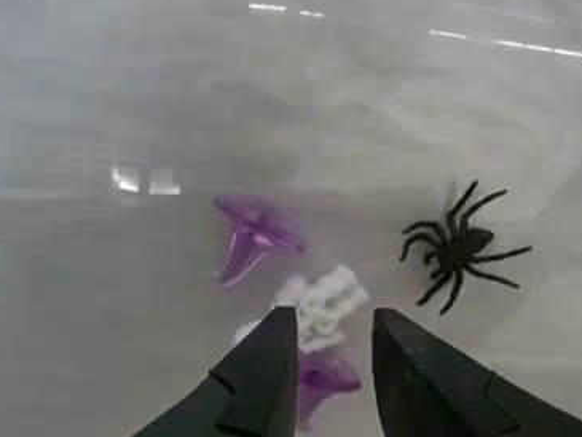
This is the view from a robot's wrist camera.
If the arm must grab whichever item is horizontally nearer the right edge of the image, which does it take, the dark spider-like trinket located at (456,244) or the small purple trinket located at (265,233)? the dark spider-like trinket
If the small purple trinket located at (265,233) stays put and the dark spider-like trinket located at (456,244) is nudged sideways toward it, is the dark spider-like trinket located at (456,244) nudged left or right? left
